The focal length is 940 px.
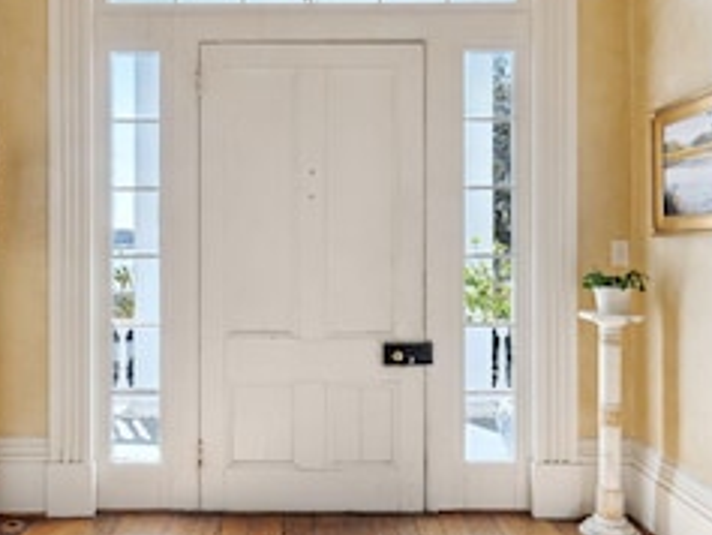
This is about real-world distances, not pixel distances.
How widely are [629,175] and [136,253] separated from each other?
97.8 inches

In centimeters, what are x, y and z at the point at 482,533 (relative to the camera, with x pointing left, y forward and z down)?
(-58, 443, 124)

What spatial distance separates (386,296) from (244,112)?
1161 millimetres

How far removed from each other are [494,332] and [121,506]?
81.6 inches

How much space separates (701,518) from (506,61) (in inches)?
91.2

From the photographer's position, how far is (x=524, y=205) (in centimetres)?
472

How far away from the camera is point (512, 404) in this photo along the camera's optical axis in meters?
4.77

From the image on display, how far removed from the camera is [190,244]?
4.68 m

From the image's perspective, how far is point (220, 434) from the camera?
4.72 meters

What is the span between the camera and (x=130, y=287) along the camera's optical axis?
471 centimetres

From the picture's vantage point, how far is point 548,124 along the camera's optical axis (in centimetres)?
465

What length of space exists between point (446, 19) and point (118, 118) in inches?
67.6

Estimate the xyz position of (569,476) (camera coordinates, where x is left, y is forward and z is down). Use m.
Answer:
(-1.05, 4.69, 1.03)

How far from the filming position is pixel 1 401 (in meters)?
4.60

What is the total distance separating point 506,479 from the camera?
188 inches

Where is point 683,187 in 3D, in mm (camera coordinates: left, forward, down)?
(-1389, 4058, -340)

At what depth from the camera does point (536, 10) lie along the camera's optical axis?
15.3ft

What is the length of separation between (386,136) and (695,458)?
206 centimetres
